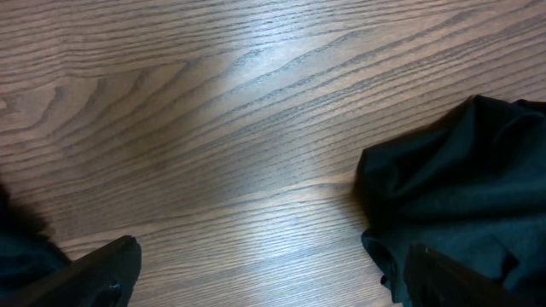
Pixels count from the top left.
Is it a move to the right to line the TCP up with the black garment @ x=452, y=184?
yes
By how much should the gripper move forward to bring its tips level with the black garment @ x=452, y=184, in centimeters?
roughly 12.1 cm
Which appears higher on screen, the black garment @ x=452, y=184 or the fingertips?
the black garment @ x=452, y=184
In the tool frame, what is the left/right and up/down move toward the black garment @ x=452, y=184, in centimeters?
14.7 cm to the right and 4.9 cm down
